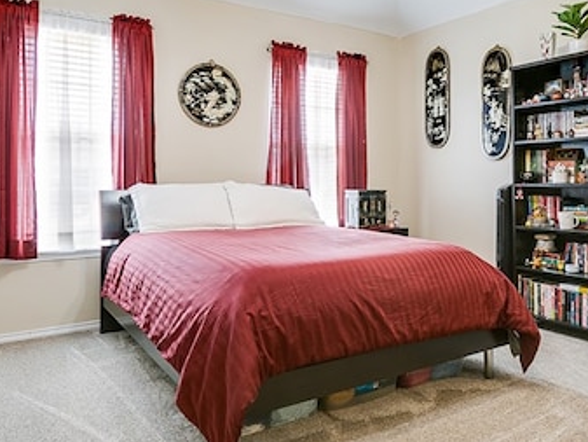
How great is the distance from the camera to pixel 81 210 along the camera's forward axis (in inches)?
166

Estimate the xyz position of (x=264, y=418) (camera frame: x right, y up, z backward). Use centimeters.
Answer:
(-11, -82, -237)

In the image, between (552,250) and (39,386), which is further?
(552,250)

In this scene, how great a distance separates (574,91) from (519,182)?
0.81 metres

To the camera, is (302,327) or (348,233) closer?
(302,327)

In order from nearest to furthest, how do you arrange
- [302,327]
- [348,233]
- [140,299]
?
1. [302,327]
2. [140,299]
3. [348,233]

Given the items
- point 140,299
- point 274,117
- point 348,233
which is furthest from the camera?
point 274,117

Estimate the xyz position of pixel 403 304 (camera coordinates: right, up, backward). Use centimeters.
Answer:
(51, -38, -246)

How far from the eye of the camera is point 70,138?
13.5ft

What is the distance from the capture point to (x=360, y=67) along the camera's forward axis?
5224 mm

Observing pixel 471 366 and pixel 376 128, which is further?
pixel 376 128

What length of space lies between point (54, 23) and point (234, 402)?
10.7 ft

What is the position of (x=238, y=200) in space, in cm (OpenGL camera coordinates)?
(-42, 17, -422)

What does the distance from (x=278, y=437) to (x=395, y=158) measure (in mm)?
3793

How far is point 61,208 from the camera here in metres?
4.14

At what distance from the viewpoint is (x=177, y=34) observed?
445cm

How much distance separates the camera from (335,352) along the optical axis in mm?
2294

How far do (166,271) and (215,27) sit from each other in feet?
8.61

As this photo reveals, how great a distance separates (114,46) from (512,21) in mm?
3224

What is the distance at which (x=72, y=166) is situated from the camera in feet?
13.6

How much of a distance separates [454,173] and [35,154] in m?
3.47

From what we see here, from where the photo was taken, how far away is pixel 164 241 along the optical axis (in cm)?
339

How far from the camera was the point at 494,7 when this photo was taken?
4.39m
